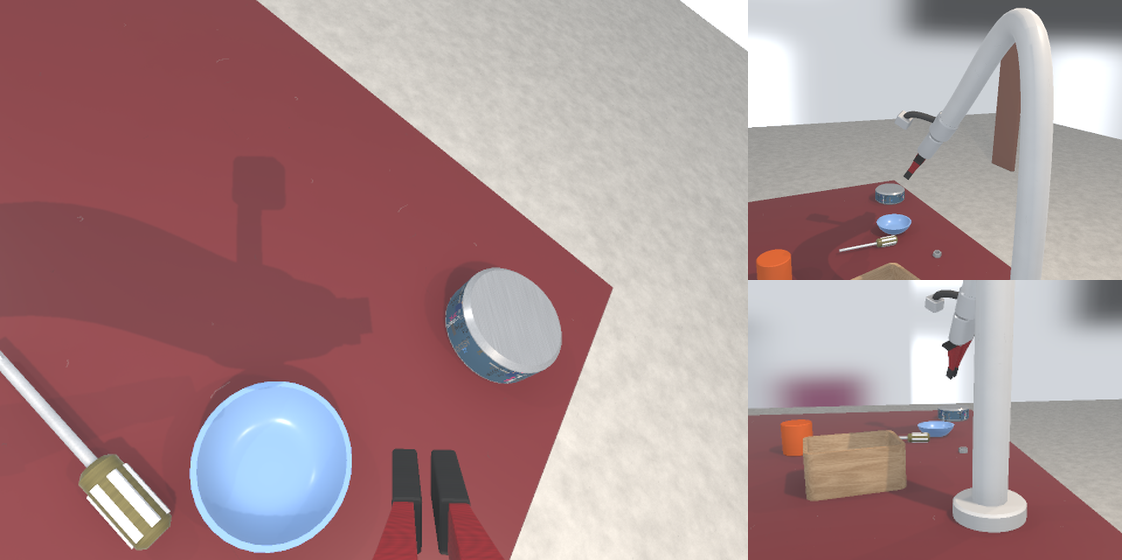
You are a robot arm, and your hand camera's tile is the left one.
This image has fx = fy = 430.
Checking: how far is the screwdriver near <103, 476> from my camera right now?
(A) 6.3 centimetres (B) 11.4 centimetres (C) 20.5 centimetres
C
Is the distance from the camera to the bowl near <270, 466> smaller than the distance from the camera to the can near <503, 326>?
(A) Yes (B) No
A
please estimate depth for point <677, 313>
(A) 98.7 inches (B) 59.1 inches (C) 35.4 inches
B
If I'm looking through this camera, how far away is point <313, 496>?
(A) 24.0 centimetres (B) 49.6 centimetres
A
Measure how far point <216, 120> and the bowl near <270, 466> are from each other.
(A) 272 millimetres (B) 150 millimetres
A
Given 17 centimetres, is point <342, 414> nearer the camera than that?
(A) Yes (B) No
B
